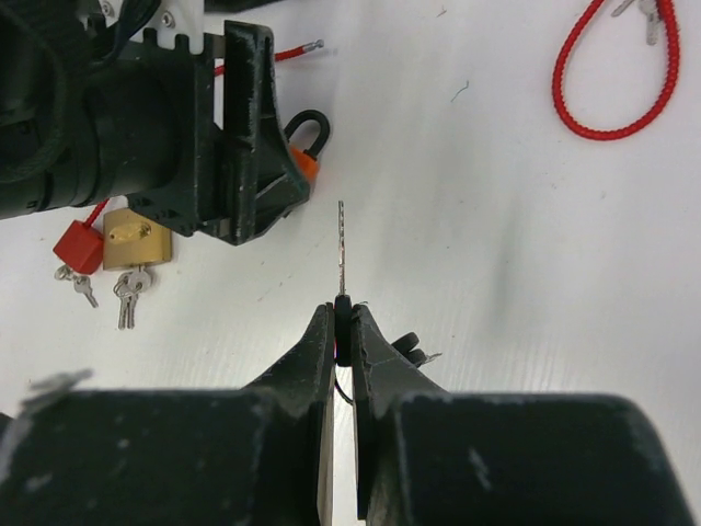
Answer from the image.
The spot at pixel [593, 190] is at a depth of 23.7 centimeters.
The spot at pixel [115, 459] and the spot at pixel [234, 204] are 18.3 centimeters apart.
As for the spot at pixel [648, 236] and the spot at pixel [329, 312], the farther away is the spot at pixel [648, 236].
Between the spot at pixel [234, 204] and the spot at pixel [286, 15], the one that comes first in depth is the spot at pixel [234, 204].
